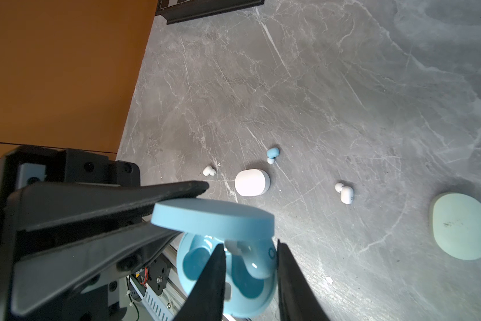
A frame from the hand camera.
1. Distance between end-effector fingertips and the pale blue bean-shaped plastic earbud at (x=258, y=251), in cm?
0.4 cm
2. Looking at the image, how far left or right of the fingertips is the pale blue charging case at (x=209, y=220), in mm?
left 16 mm
